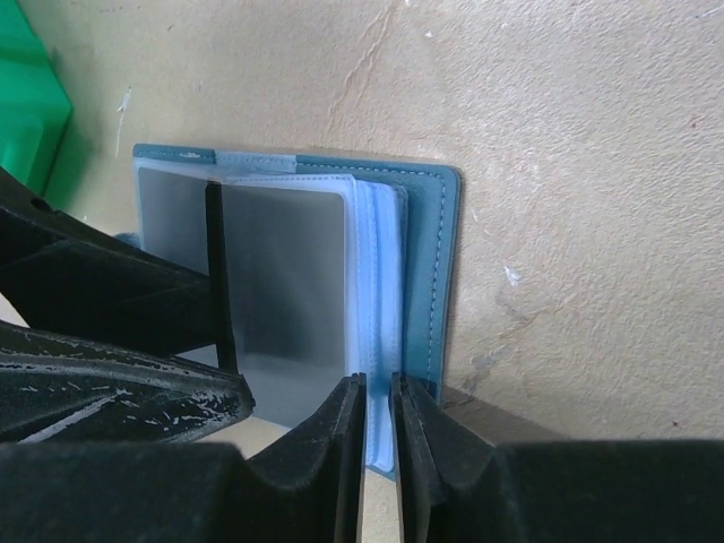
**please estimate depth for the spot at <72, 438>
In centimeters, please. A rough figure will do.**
Around 14 cm.

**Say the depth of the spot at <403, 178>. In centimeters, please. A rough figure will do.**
Roughly 14 cm from the viewpoint.

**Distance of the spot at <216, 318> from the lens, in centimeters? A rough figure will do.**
It's about 18 cm away.

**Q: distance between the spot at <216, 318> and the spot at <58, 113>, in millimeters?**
Roughly 160 mm.

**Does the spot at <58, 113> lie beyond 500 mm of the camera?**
No

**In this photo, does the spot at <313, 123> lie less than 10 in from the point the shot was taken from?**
Yes

